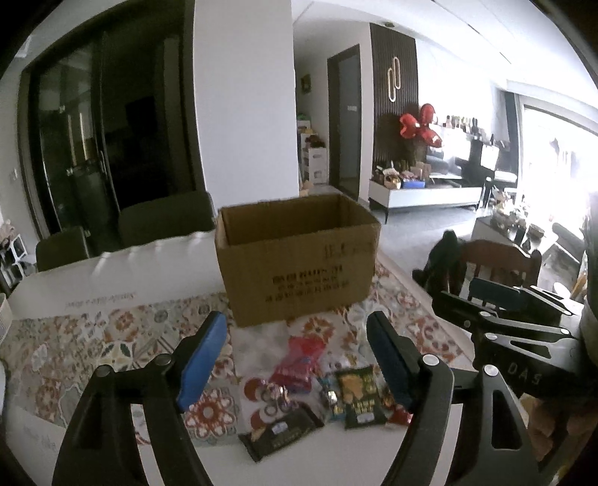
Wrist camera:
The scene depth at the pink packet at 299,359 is 27.9cm.
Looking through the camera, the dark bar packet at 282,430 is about 20.4cm away.
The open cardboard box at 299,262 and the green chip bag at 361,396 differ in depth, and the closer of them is the green chip bag.
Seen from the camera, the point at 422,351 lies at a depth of 28.9cm.
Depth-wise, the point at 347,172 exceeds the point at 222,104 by 203.8cm.
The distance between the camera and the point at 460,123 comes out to 219.1cm.
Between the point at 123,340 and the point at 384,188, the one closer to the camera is the point at 123,340.
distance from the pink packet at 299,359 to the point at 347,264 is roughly 14.9cm
